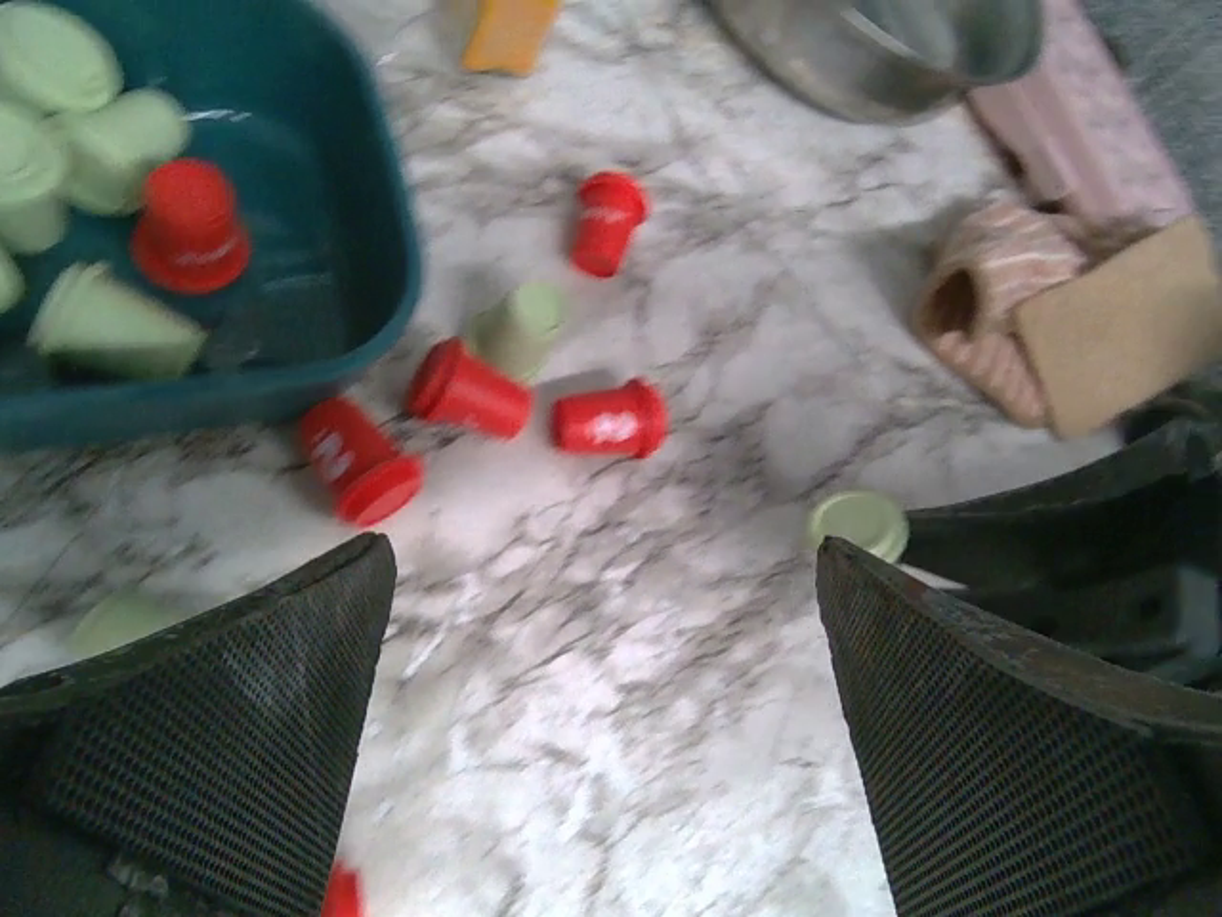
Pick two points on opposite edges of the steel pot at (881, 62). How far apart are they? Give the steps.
Actual size ≈ 18.6 cm
Opposite edges: (758, 62), (1035, 62)
Size in pixels = 1035 - 758 = 277 px
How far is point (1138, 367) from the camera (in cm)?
49.4
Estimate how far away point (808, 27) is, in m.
0.43
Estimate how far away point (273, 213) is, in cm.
30.5
